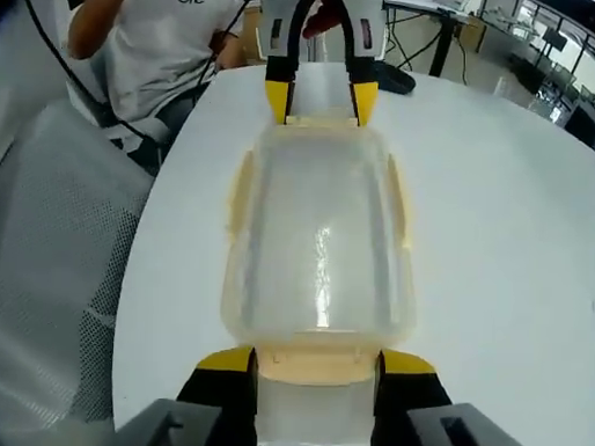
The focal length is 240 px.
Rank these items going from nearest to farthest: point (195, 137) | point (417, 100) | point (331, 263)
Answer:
1. point (331, 263)
2. point (195, 137)
3. point (417, 100)

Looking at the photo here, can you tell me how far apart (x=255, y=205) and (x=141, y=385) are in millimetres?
180

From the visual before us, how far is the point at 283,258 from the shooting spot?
138 mm

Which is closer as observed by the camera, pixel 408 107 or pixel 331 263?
pixel 331 263

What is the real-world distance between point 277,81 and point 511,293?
0.287 metres

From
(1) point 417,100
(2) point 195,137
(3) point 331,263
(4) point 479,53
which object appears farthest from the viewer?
(4) point 479,53

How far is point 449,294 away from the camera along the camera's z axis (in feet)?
0.545

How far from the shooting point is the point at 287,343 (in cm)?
10.8

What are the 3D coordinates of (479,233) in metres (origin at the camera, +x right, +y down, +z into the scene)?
(0.179, 0.009, 0.191)

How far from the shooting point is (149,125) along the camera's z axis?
0.476 metres

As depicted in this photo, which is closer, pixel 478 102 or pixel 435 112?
pixel 435 112

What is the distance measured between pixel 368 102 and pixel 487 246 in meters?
0.176

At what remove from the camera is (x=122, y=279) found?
0.664 ft

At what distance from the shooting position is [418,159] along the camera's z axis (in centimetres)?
23.9

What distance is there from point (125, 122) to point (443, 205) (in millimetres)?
732

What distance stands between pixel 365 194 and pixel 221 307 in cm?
13.1

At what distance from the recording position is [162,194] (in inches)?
9.19

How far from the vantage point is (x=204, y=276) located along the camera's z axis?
18.7 centimetres

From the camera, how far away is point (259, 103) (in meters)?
0.302

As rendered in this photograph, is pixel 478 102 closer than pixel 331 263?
No

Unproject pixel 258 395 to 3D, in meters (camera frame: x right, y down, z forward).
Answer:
(-0.029, 0.121, 0.139)

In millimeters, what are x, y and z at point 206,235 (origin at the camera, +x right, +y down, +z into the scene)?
(-81, 11, 205)

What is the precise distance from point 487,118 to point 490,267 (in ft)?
0.945
